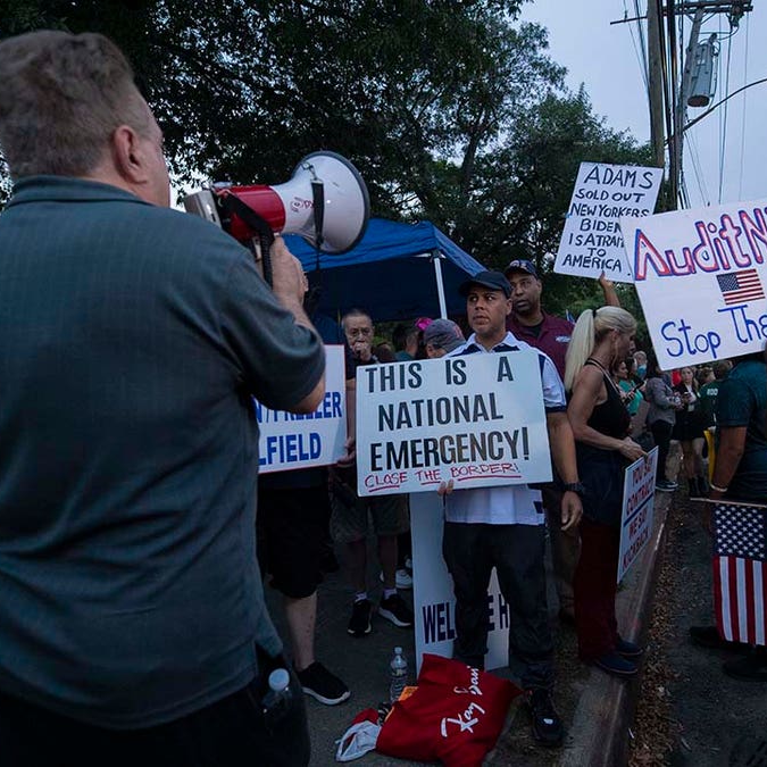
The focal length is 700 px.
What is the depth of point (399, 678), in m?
3.203
